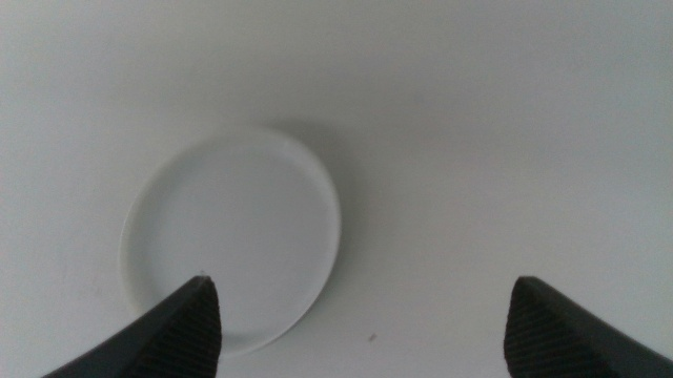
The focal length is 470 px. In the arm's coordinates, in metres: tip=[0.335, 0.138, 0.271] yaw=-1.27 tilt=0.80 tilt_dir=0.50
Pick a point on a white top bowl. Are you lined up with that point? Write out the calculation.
White top bowl: pixel (232, 236)
Spot straight below the gripper: (419, 376)
Offset right in the picture ≈ -0.156 m
Offset up in the picture ≈ 0.117 m
Picture right, in the arm's axes = (cos(yaw), sin(yaw)) = (cos(-1.27), sin(-1.27)) = (0.296, -0.955)
Picture up, in the arm's axes = (-sin(yaw), cos(yaw)) = (0.955, 0.296)
Move = offset right × picture right + offset up × picture up = -0.156 × (0.296, -0.955) + 0.117 × (0.955, 0.296) = (0.066, 0.184) m
New position = tip + move = (0.335, 0.138) + (0.066, 0.184) = (0.401, 0.322) m
Distance to move = √(0.066² + 0.184²) = 0.195 m
Lined up (within 0.02 m)? 0.195 ≥ 0.02, so no
